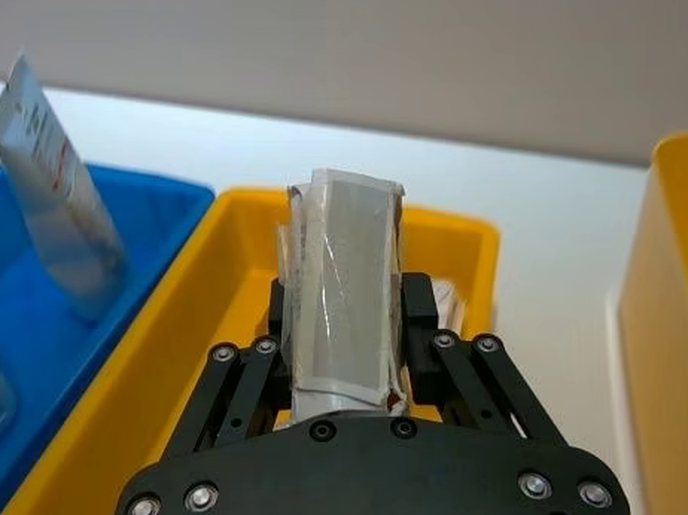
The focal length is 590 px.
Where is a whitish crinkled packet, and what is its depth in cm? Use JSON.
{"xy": [349, 232], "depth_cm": 14.9}
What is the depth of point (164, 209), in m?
0.385
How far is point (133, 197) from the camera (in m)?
0.391
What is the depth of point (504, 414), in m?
0.137
